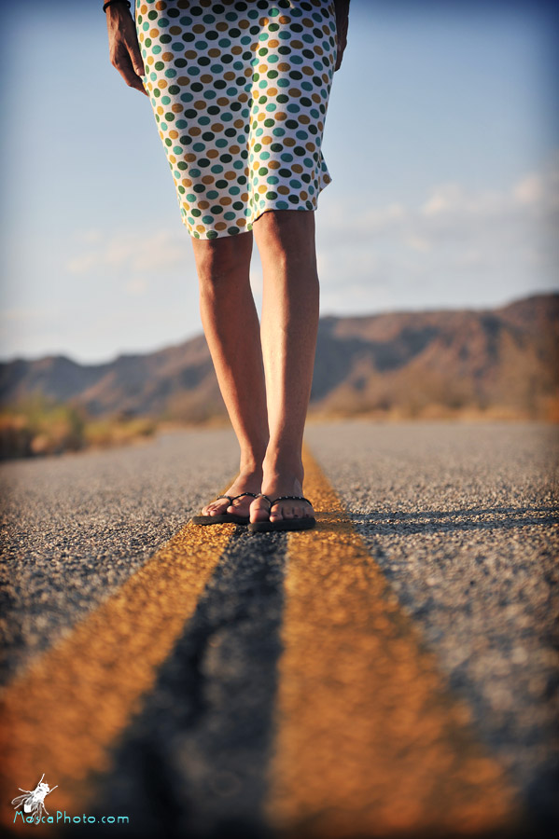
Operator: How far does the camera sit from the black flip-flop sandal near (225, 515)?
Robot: Estimated at 152.8 centimeters.
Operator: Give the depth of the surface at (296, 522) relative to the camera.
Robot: It's 140.1 centimeters away.
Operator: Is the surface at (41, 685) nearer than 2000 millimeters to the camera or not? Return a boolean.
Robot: True
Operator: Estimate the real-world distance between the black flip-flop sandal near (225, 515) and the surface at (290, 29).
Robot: My estimate is 81.9 centimeters.
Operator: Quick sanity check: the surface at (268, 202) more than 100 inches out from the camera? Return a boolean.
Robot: False
